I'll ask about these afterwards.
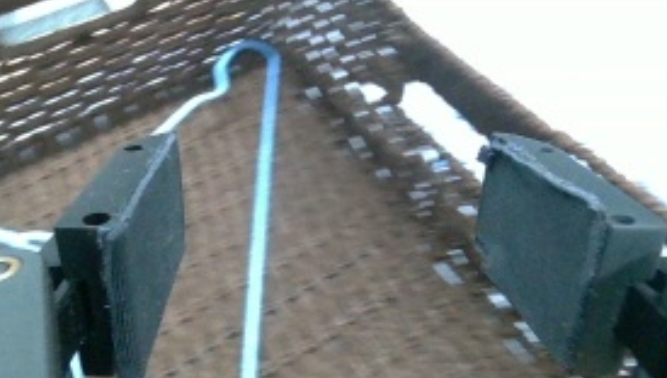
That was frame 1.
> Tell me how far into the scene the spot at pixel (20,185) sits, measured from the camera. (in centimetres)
30.8 centimeters
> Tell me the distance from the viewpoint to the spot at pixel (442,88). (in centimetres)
24.9 centimeters
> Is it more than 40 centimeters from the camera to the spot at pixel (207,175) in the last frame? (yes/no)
no
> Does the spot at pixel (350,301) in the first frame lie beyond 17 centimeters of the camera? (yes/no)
yes
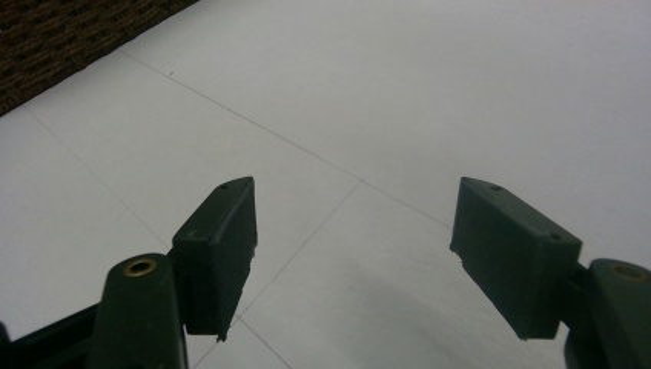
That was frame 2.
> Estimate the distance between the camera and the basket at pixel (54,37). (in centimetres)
27.7 centimeters
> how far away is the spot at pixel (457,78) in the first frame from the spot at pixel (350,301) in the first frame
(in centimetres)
12.3 centimeters
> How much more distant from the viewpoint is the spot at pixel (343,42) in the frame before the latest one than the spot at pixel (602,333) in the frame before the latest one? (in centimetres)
21.6 centimeters
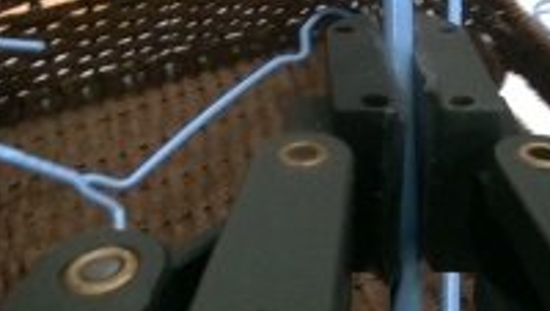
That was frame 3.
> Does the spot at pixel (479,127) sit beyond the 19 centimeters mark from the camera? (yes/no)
no
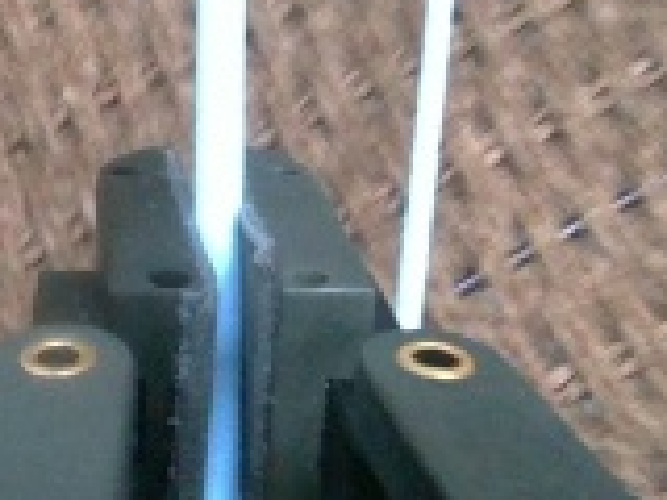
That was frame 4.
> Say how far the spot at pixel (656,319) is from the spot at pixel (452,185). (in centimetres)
4.7 centimeters
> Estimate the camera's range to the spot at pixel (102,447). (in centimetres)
6.6 centimeters
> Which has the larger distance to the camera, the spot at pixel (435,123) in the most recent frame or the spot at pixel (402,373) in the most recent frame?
the spot at pixel (435,123) in the most recent frame
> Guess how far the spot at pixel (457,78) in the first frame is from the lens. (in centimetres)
24.0 centimeters
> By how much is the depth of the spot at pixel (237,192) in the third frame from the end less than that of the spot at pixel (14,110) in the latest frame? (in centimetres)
10.3 centimeters
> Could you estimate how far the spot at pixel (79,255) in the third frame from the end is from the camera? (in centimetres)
18.1 centimeters
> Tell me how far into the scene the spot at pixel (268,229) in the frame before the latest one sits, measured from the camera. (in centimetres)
6.7 centimeters
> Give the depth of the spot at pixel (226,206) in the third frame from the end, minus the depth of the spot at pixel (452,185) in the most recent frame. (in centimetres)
-11.5 centimeters
